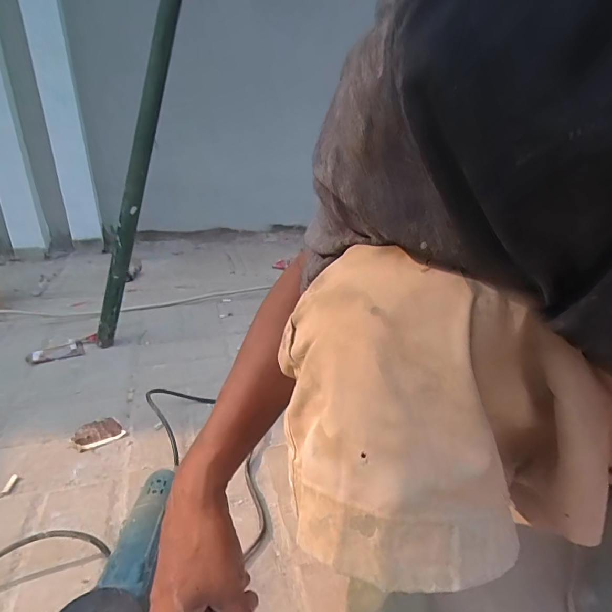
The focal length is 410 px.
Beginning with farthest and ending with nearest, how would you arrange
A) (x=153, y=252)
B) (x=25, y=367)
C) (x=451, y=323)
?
(x=153, y=252), (x=25, y=367), (x=451, y=323)

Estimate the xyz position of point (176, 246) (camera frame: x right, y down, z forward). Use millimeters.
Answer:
(-550, -251, 1737)

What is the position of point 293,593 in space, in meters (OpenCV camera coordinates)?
(-0.015, 0.348, 0.493)

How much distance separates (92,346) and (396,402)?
997 mm

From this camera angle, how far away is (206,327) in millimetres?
1131

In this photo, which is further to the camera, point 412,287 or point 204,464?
point 204,464

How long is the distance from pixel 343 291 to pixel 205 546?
0.728ft

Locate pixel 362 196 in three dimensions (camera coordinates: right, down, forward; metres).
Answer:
(0.025, -0.048, 0.178)

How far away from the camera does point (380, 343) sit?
0.174m

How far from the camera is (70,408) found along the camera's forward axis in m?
0.780

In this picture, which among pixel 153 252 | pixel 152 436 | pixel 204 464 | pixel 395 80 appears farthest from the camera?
pixel 153 252

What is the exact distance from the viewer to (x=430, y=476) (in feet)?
0.552

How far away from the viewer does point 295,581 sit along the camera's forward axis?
506 mm

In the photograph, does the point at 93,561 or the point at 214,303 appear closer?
the point at 93,561

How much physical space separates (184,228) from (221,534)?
1.643 m

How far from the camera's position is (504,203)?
139 millimetres

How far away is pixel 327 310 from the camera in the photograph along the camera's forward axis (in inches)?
7.58

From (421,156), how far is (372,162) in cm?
3.6

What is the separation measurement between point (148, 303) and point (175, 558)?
104.6 centimetres

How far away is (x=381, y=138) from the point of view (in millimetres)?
161

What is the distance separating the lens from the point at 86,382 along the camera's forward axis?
865mm

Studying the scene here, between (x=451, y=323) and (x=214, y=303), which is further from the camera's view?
(x=214, y=303)

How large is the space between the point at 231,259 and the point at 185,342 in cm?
72.9
